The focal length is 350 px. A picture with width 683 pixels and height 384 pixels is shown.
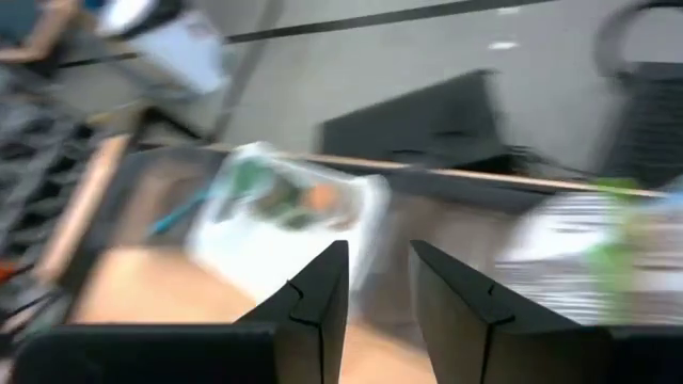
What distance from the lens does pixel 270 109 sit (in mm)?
1849

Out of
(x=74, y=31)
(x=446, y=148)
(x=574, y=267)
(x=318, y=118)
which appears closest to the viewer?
(x=574, y=267)

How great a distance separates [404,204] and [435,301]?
23.3 centimetres

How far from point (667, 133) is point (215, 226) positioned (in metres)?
0.651

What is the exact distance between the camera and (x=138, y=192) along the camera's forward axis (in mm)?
548

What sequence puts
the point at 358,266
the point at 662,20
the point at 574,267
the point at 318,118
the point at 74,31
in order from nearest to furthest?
1. the point at 574,267
2. the point at 358,266
3. the point at 662,20
4. the point at 318,118
5. the point at 74,31

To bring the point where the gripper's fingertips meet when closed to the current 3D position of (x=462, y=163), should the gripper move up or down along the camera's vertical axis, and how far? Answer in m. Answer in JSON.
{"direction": "up", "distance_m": 0.084}

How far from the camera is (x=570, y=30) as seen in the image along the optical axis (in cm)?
122.8

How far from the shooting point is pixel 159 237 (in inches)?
20.88

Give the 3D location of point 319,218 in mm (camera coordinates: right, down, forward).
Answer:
(-24, 24, 352)

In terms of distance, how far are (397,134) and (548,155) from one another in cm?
59.6

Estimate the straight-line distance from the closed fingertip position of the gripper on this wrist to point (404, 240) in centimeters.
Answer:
23.1

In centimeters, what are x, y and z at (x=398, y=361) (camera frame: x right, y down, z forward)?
(5.0, 15.1, 31.2)

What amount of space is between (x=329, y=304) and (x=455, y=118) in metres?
0.776

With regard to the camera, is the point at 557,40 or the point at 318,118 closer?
the point at 557,40

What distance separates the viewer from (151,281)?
508 millimetres

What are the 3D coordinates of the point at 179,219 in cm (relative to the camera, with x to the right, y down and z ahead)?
(-24.8, 3.7, 52.2)

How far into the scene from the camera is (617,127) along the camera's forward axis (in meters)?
0.541

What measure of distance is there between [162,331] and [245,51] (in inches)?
94.35

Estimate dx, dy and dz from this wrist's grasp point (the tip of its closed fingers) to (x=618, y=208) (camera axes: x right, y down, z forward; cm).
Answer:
(12.9, -1.1, 6.4)

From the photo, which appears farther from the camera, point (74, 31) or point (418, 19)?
point (74, 31)

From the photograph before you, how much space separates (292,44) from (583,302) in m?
2.058

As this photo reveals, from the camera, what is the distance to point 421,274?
0.091 meters

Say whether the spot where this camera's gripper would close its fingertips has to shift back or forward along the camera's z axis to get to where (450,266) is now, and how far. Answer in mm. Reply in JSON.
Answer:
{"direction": "back", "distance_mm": 26}

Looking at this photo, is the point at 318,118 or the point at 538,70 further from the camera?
the point at 318,118

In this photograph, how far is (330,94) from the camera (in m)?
1.677

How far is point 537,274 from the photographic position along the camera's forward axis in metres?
0.195
